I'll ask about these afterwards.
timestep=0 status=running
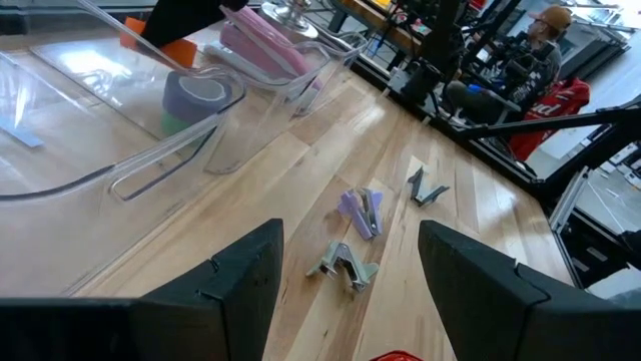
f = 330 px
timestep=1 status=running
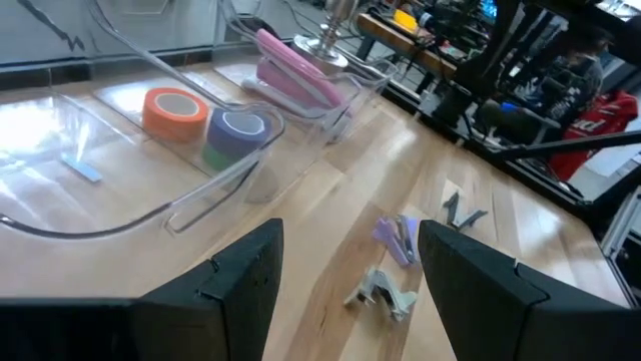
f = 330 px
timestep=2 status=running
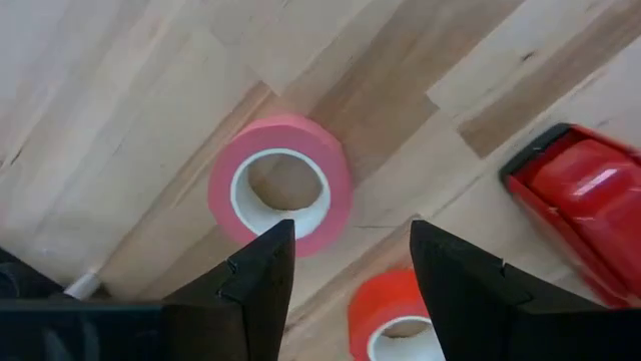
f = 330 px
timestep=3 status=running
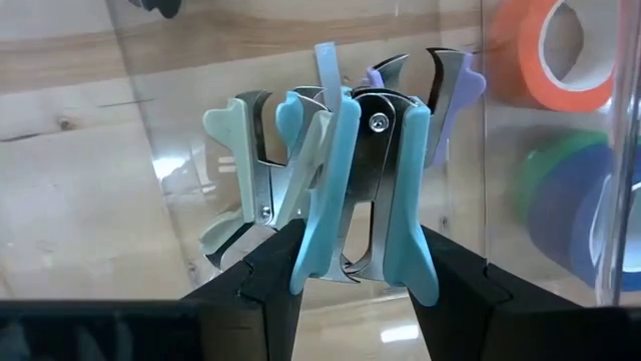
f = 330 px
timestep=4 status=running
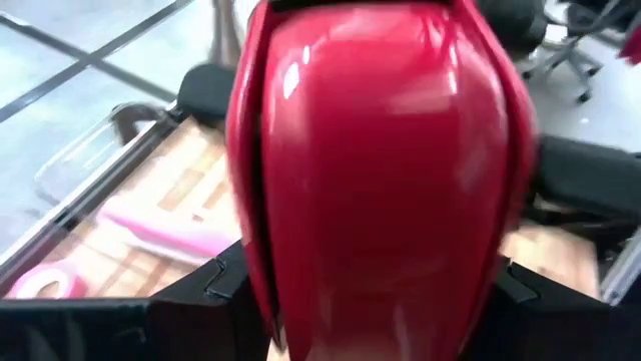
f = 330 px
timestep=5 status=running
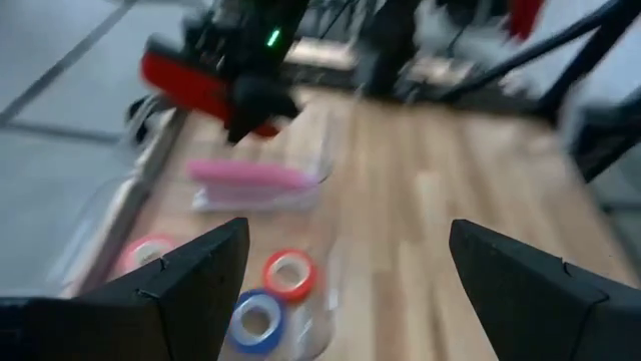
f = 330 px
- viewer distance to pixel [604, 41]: 616 millimetres
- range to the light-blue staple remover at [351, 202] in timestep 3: 82 millimetres
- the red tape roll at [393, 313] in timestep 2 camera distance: 160 millimetres
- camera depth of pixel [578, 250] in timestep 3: 133 millimetres
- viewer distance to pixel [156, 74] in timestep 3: 149 millimetres
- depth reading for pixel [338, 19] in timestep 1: 629 millimetres
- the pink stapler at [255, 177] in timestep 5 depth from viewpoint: 417 millimetres
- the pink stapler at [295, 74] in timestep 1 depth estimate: 449 millimetres
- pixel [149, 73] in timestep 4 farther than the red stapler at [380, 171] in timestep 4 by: 1907 millimetres
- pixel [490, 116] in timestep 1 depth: 725 millimetres
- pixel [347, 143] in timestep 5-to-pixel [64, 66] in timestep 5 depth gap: 1448 millimetres
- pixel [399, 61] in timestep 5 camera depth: 636 millimetres
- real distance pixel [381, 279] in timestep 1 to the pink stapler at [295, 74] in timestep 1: 300 millimetres
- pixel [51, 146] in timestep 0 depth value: 239 millimetres
